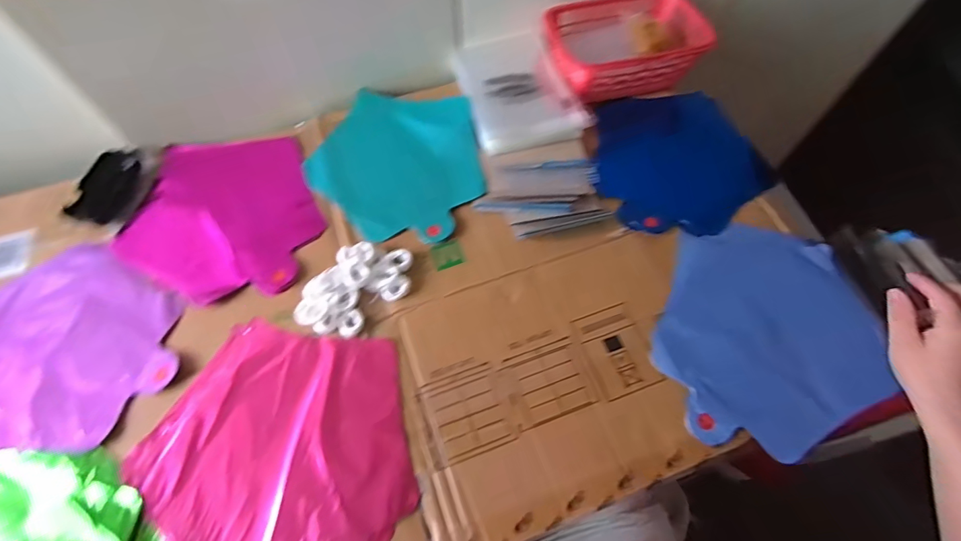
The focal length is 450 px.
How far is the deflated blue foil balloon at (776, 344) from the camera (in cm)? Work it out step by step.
Edges: (650, 347), (887, 347)
Physical size ≈ 25.3 cm
Size in pixels = 887 − 650 = 237 px
Distance = focal length × physical size / size in pixels = 450 × 25.3 / 237 = 48.0 cm
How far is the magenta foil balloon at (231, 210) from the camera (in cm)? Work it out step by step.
Edges: (121, 231), (324, 230)
Physical size ≈ 24.8 cm
Size in pixels = √((324 − 121)² + (231 − 230)²) = 203 px
Distance = focal length × physical size / size in pixels = 450 × 24.8 / 203 = 55.0 cm
